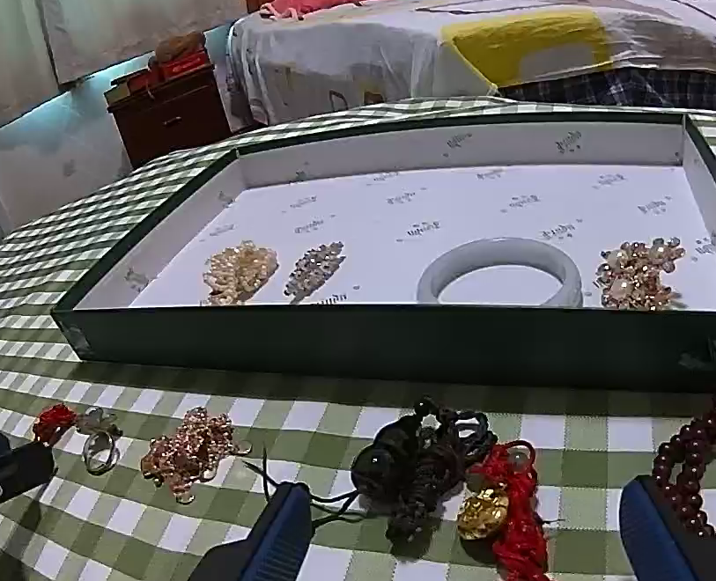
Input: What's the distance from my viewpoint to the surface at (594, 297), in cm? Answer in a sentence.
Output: The distance between the lens and the surface at (594, 297) is 21.2 centimetres.
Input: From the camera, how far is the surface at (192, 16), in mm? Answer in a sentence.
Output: Relative to the camera, the surface at (192, 16) sits at a depth of 2191 millimetres.
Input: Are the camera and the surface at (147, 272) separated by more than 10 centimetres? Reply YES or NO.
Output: YES.
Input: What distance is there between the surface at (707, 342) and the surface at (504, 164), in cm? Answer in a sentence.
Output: In the real scene, the surface at (707, 342) and the surface at (504, 164) are separated by 22.9 centimetres, point to point.
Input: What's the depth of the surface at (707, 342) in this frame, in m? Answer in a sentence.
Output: The estimated depth of the surface at (707, 342) from the camera is 0.143 metres.
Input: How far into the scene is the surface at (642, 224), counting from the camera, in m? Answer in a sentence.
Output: In this image, the depth of the surface at (642, 224) is roughly 0.251 metres.
